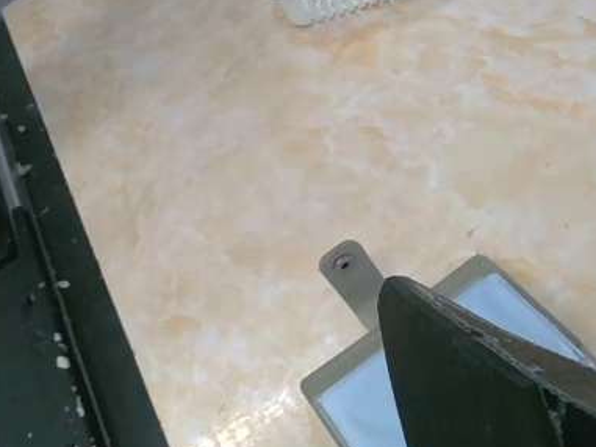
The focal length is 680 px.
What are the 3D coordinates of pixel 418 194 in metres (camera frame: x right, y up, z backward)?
(0.060, 0.015, -0.360)

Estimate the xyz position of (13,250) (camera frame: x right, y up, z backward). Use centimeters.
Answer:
(-19.1, -1.9, -43.2)

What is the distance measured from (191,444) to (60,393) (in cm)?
8.9

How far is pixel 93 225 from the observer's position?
16.84 inches

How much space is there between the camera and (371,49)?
0.431 m

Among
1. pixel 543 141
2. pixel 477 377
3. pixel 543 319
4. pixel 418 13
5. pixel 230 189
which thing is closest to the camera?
pixel 477 377

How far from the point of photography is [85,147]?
0.478 m

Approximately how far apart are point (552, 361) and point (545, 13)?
0.341 metres

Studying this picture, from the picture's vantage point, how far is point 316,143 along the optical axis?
40.3cm

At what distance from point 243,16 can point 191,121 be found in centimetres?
10.1

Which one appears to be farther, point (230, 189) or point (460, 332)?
point (230, 189)

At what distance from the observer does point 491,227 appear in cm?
33.6

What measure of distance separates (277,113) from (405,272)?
14.5 cm

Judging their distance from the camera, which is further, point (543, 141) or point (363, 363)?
point (543, 141)

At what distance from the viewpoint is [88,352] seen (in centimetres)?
37.8

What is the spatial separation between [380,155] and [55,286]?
217 millimetres

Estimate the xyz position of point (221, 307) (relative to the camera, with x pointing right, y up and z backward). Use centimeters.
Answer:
(-4.2, -4.4, -36.0)

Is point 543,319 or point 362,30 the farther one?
point 362,30

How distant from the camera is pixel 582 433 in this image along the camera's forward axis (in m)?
0.080

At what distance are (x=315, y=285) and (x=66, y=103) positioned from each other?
11.21 inches

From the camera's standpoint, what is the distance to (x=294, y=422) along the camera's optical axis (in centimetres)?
31.3

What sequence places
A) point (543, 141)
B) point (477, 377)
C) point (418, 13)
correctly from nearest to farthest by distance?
point (477, 377), point (543, 141), point (418, 13)

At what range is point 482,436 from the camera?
0.104 meters
